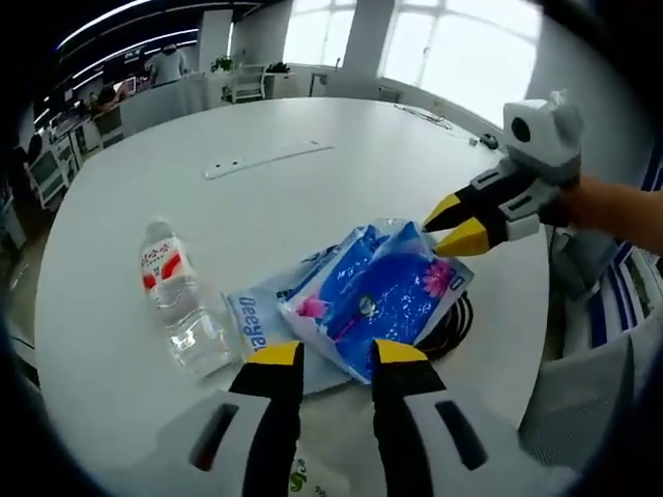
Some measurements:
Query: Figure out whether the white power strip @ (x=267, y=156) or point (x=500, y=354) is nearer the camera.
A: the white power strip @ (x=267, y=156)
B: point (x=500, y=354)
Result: B
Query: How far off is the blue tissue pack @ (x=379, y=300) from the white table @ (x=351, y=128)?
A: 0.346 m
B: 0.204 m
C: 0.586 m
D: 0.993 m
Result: C
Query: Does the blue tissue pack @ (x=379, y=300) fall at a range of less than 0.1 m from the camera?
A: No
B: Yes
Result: A
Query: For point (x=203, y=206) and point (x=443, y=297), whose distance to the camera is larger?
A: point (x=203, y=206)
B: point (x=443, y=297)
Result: A
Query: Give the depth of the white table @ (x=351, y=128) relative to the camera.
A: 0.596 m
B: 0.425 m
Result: A
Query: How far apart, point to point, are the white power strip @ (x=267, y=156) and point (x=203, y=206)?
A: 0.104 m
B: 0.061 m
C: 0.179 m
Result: C
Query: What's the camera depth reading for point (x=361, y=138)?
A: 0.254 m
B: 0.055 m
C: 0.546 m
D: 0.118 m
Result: C
